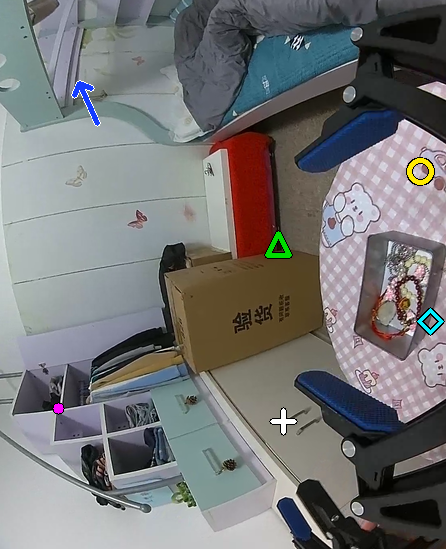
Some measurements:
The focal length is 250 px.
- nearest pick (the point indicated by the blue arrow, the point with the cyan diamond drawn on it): The point with the cyan diamond drawn on it
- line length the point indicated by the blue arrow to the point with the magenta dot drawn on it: 2045 mm
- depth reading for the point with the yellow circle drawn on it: 219 mm
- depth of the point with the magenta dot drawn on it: 1048 mm
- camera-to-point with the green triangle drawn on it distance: 1650 mm
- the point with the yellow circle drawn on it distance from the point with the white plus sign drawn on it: 905 mm
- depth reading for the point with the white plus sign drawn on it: 807 mm
